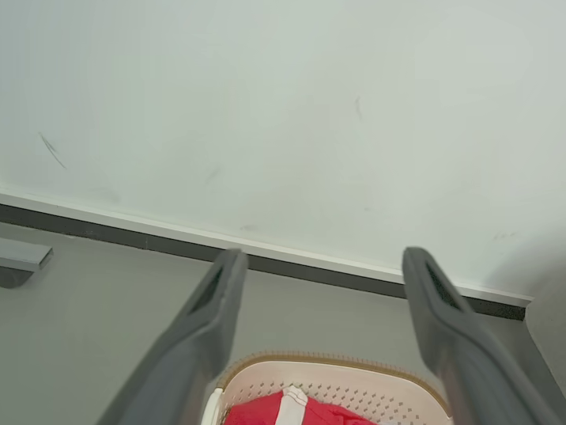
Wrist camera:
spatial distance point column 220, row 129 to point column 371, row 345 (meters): 0.47
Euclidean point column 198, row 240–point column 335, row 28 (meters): 0.44
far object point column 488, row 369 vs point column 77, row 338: point column 77, row 338
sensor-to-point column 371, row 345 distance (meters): 0.70
